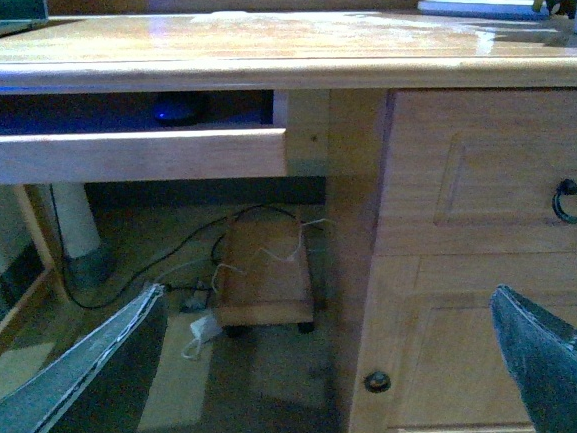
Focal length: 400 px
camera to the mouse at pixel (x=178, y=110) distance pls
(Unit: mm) 362 millimeters.
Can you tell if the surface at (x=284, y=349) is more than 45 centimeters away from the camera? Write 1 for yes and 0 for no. 1
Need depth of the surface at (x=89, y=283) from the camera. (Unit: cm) 124.2 centimeters.
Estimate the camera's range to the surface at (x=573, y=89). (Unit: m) 0.357 meters.
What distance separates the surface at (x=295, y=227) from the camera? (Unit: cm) 135.9 centimeters.
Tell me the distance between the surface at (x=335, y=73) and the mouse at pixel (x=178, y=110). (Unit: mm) 145 millimeters.
